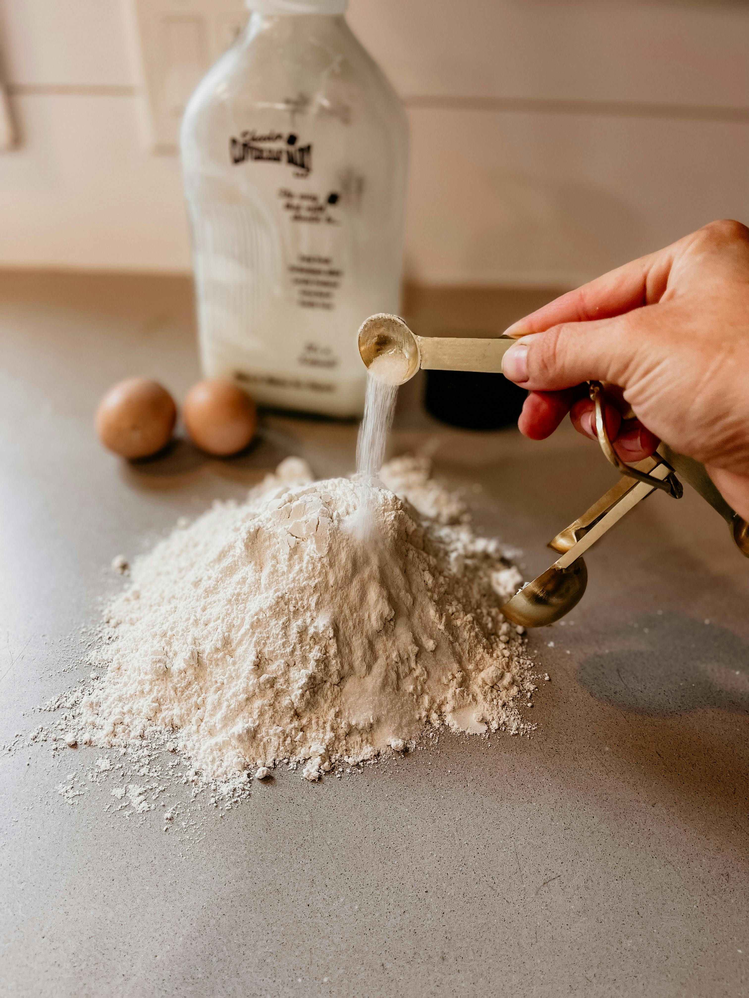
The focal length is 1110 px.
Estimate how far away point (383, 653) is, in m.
0.496
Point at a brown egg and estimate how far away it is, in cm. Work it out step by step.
Position in the image: (136, 417)
Opposite edges: (104, 445), (166, 390)
Apparent span = sqrt((166 - 104)^2 + (445 - 390)^2) = 83 px
True span: about 4.7 cm
Depth = focal length * true span / apparent span = 1110 * 4.7 / 83 = 62.9 cm
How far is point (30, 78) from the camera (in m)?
0.772
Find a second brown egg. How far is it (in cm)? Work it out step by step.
Position in the image: (220, 416)
Opposite edges: (198, 382), (242, 449)
Apparent span = sqrt((242 - 198)^2 + (449 - 382)^2) = 80 px
True span: about 4.6 cm
Depth = focal length * true span / apparent span = 1110 * 4.6 / 80 = 63.8 cm
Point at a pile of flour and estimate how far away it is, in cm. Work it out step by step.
Position in the image: (310, 629)
Opposite edges: (95, 673), (518, 585)
Apparent span = sqrt((518 - 95)^2 + (673 - 585)^2) = 432 px
True span: about 19.4 cm
Depth = focal length * true span / apparent span = 1110 * 19.4 / 432 = 49.8 cm
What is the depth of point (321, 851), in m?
0.448
